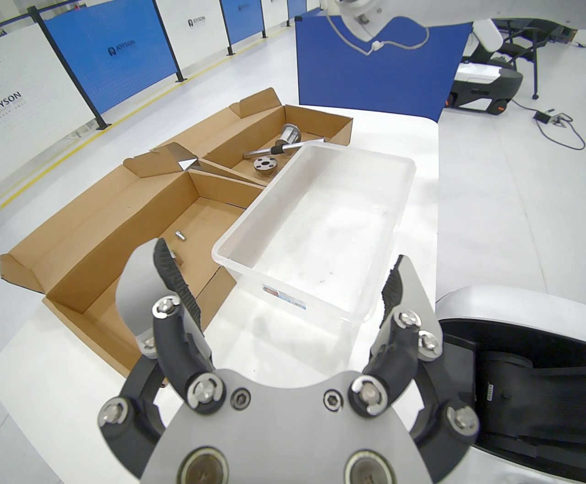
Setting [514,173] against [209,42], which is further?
[209,42]

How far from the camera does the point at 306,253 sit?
373 mm

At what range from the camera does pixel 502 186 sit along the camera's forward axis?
1274mm

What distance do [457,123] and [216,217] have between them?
233.6 cm

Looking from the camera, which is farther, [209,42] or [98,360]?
[209,42]

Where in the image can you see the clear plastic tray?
(284, 293)

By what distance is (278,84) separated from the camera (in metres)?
2.591

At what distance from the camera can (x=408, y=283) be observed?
99 millimetres

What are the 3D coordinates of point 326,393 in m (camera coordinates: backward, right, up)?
(-0.060, 0.011, -0.041)

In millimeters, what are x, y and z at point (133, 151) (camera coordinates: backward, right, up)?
(-1866, -1336, 838)

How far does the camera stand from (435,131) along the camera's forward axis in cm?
58.9

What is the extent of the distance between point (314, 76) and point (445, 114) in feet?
5.633

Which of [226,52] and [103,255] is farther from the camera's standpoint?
[226,52]

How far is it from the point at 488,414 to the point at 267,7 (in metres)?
6.378

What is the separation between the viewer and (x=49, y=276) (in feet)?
1.047

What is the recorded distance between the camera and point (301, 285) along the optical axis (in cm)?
33.7

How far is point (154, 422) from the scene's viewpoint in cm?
7.0

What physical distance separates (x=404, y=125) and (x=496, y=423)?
822 mm
